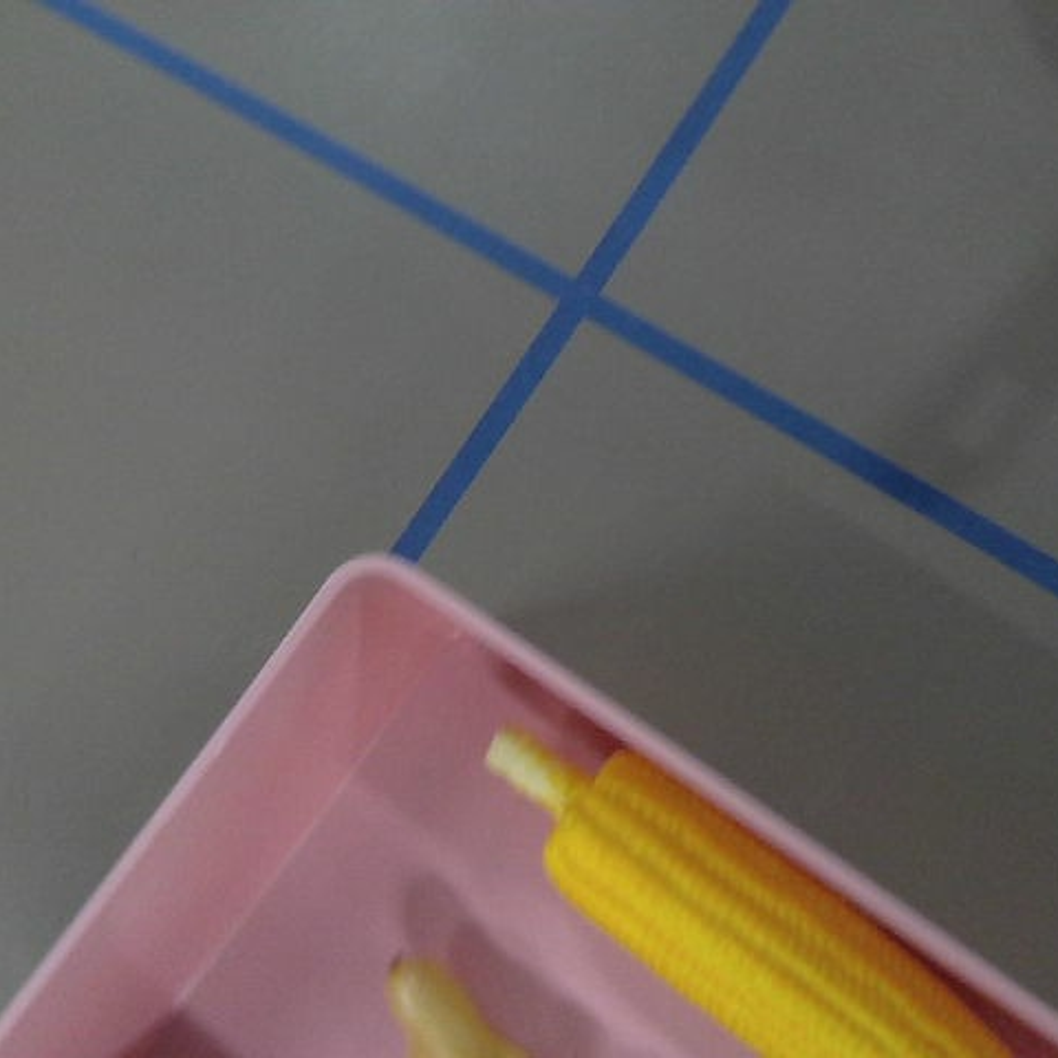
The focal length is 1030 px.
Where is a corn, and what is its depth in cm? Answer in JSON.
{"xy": [763, 946], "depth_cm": 28.1}
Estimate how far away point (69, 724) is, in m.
0.351
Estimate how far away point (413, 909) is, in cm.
32.4
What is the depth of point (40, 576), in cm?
36.1
